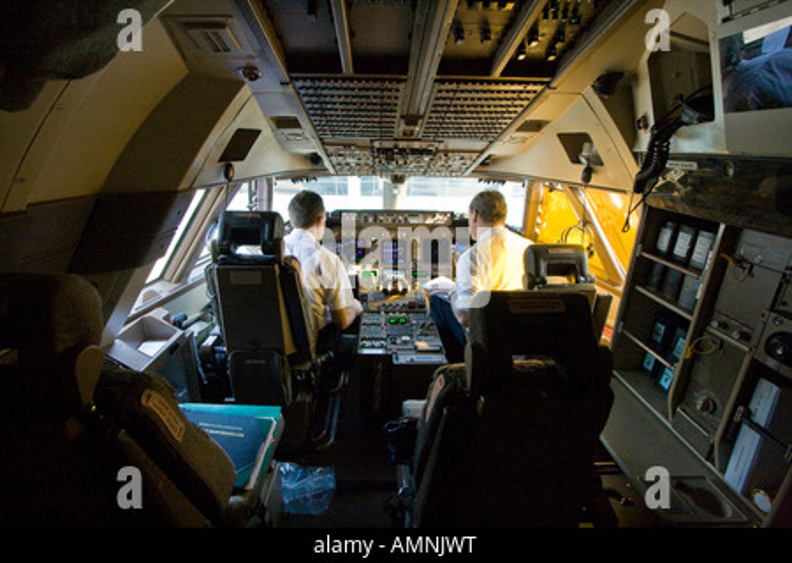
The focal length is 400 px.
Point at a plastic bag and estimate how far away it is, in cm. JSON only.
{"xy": [307, 488], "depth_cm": 182.7}
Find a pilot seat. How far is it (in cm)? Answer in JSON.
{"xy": [271, 329], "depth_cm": 184.5}
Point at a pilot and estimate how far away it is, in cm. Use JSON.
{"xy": [479, 270], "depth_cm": 216.2}
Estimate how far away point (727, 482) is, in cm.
156.9
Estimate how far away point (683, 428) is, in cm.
179.2
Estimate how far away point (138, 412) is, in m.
0.87
